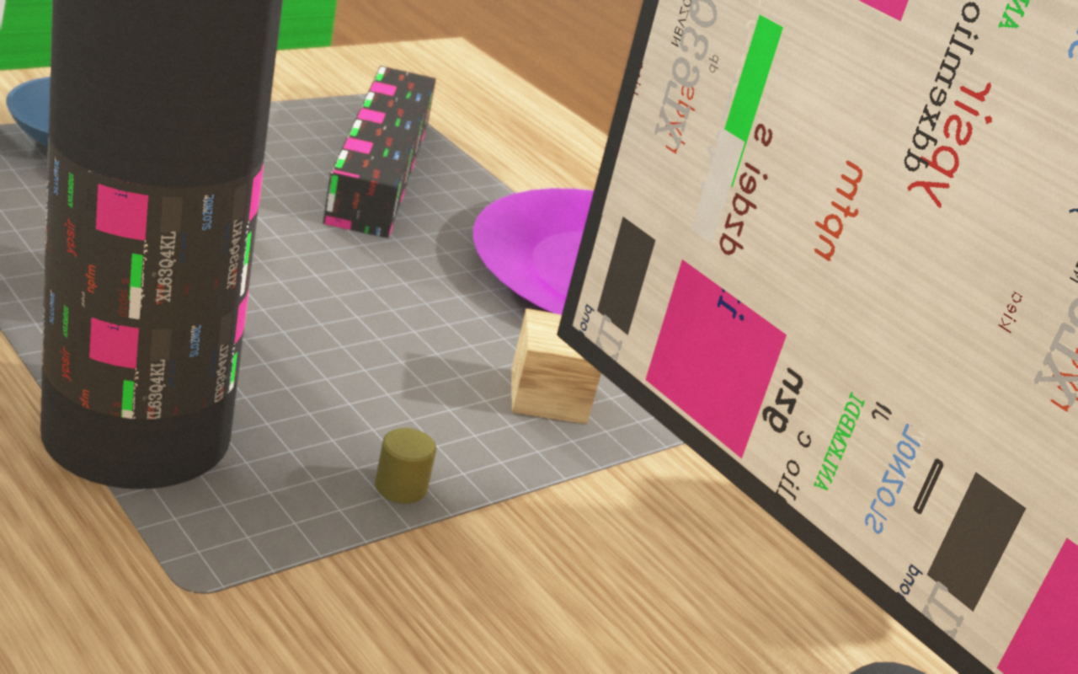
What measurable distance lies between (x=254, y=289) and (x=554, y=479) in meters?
0.218

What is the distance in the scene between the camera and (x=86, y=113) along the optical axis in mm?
534

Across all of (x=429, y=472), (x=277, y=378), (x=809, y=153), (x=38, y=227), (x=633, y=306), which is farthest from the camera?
(x=38, y=227)

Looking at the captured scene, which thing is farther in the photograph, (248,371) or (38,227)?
(38,227)

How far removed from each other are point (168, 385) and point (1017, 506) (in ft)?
1.155

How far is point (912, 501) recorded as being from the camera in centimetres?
50.1

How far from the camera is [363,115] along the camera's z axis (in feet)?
3.059

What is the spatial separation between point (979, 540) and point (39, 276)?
1.697 feet

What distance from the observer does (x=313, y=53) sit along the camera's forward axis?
110.8cm

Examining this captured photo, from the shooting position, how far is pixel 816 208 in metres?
0.509

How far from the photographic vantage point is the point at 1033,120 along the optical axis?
436 millimetres

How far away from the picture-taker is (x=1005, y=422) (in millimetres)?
465

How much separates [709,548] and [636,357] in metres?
0.131

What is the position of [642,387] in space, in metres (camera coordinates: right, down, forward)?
(0.045, 0.022, 0.602)

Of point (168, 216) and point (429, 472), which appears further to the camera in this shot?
point (429, 472)

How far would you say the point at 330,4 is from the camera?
1369 millimetres

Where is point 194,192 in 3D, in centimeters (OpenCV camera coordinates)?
(-13.8, -5.8, 55.4)
